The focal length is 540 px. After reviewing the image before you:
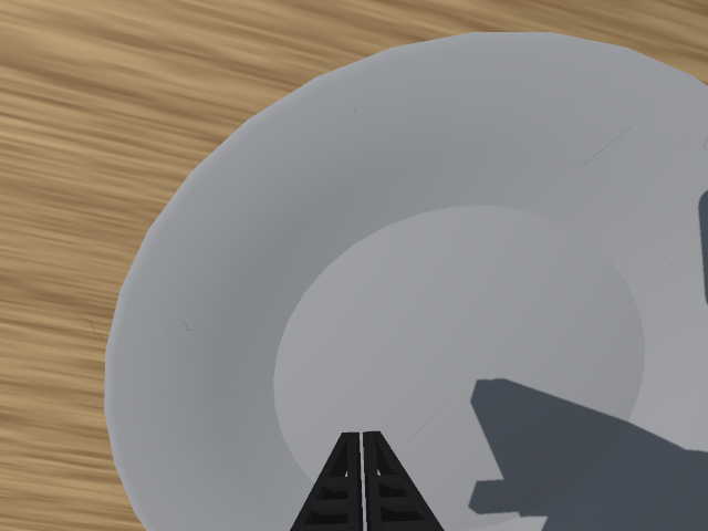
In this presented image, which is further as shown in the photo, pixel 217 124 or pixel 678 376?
pixel 678 376

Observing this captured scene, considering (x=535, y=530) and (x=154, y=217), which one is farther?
(x=535, y=530)

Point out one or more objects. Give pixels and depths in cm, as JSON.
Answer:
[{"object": "plate", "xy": [433, 297], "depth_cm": 18.3}]

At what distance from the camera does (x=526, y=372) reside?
0.195m

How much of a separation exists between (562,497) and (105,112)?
216 millimetres

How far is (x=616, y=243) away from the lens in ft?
0.586

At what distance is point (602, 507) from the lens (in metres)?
0.214

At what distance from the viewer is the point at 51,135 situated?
16.2 centimetres

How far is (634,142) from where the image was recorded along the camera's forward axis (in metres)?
0.156

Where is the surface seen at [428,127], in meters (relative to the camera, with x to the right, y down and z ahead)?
(0.021, -0.039, 0.153)

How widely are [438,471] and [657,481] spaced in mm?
84

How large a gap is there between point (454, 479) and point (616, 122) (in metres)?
0.141

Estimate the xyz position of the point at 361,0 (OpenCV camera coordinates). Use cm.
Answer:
(0.2, -7.5, 15.4)

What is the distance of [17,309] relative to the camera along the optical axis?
180mm

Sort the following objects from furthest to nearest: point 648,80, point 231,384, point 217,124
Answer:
point 231,384 → point 217,124 → point 648,80

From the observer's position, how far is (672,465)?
205 millimetres

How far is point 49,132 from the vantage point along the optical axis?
16.1cm

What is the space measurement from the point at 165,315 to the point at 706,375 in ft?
0.610
